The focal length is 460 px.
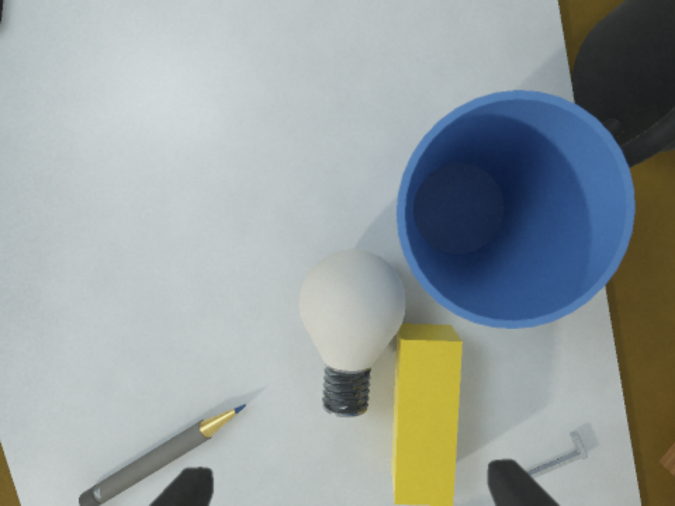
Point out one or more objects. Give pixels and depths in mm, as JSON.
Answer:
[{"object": "bulb", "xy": [350, 322], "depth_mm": 216}, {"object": "block", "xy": [425, 413], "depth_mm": 242}, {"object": "marker", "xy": [155, 460], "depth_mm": 279}, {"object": "hex key", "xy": [563, 458], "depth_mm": 270}, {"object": "cup", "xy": [515, 210], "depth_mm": 241}]

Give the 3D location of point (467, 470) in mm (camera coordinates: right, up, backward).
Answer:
(81, -135, -279)

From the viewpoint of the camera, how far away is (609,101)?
21.8cm

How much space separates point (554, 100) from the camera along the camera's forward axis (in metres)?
0.150

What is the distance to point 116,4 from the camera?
264 millimetres

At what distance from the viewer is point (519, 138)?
19.0 cm

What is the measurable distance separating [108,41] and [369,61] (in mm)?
147

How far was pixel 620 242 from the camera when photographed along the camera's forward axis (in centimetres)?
15.3

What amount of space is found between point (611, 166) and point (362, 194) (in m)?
0.138

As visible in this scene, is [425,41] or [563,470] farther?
[563,470]

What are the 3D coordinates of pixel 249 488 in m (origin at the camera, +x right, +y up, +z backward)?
(-0.054, -0.148, -0.290)

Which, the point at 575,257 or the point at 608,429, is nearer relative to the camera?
the point at 575,257

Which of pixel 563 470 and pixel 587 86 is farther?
pixel 563 470

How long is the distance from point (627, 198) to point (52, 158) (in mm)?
296

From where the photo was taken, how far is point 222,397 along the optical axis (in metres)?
0.285

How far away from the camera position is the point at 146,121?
0.270 meters

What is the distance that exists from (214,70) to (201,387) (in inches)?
7.38

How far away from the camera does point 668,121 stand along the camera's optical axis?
0.536ft
